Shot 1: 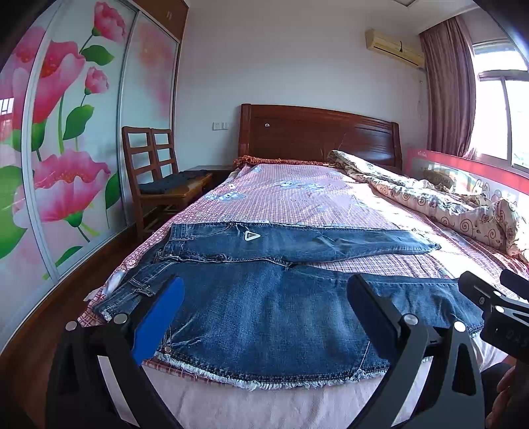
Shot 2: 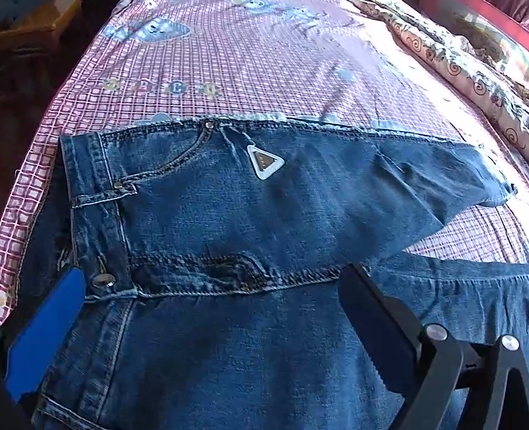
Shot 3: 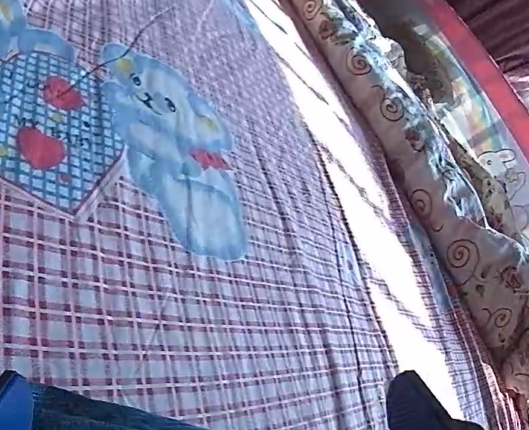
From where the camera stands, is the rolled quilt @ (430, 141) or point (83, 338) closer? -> I'd say point (83, 338).
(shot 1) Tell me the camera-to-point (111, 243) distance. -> It's 1119 millimetres away.
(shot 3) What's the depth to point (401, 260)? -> The camera is 551 millimetres from point (401, 260).
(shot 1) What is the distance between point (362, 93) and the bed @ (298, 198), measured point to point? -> About 1798 millimetres, straight-line.
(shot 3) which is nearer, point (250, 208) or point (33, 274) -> Looks like point (33, 274).
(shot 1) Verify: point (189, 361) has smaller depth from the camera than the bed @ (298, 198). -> yes
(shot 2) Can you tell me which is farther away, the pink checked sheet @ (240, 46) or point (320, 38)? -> Point (320, 38), by depth.
